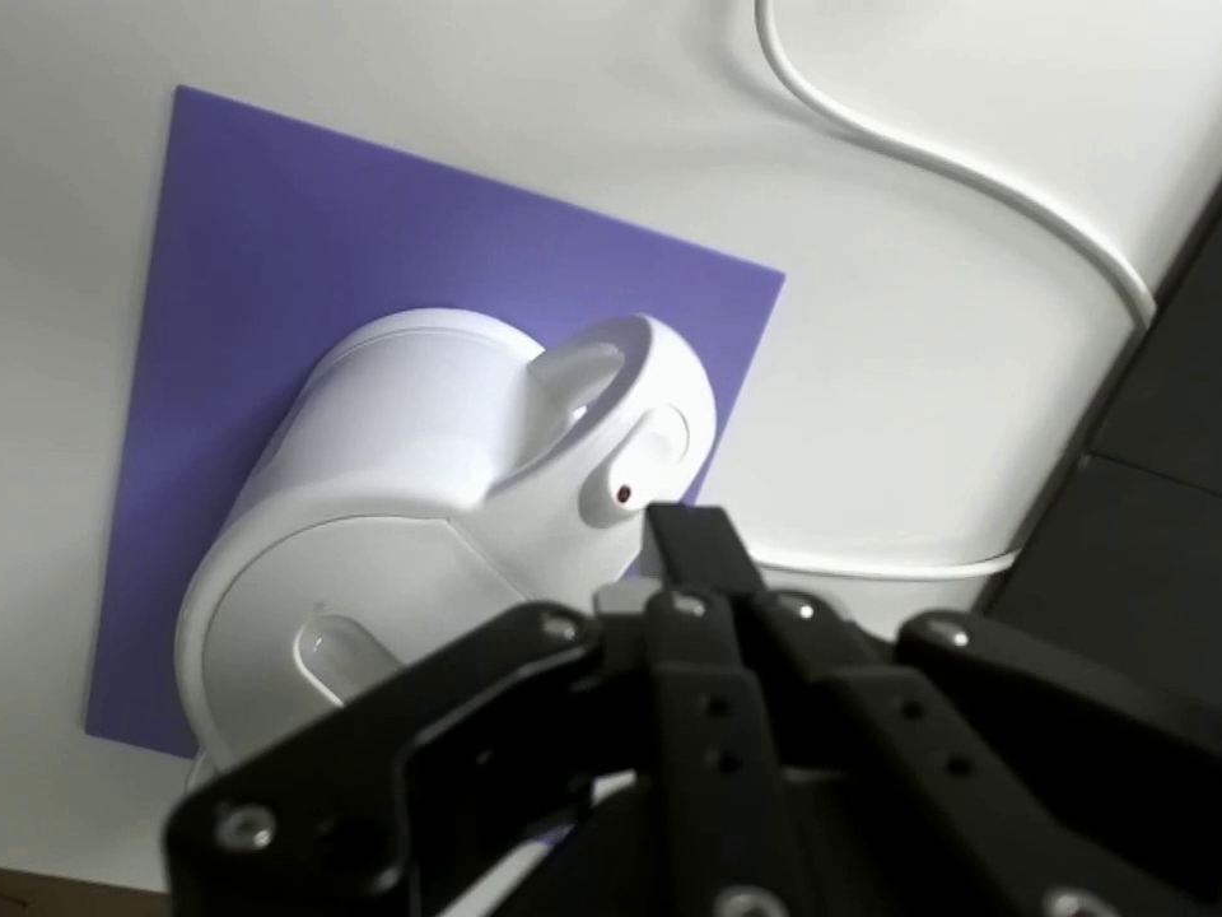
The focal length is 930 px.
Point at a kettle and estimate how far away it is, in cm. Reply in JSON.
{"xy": [469, 460], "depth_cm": 26.0}
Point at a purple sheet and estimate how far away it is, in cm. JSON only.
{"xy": [321, 231], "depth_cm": 38.7}
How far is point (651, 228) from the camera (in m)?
0.386
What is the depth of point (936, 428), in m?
0.418
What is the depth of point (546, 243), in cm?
38.8
